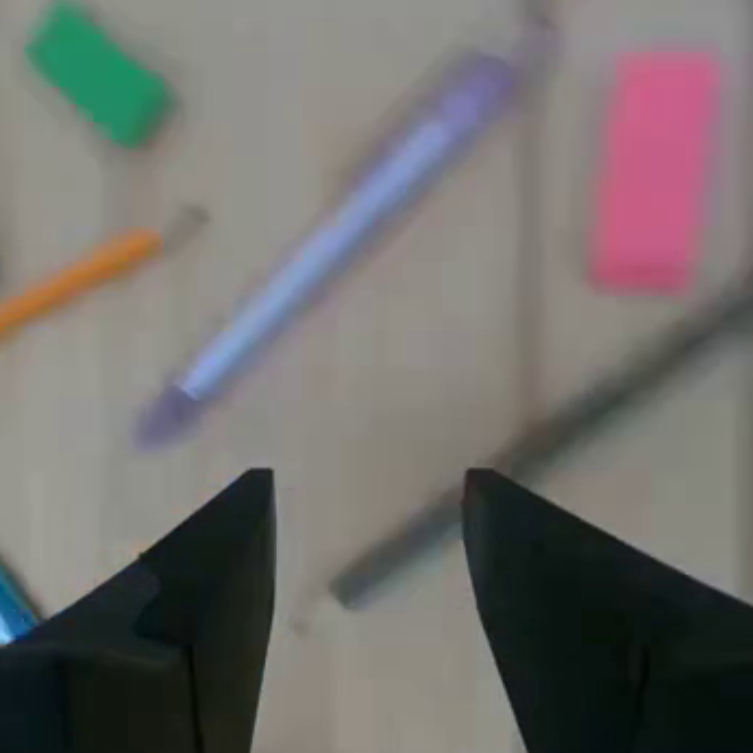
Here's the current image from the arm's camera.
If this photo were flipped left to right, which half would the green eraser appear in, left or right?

Right.

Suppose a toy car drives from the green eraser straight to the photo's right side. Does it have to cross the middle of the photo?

Yes.

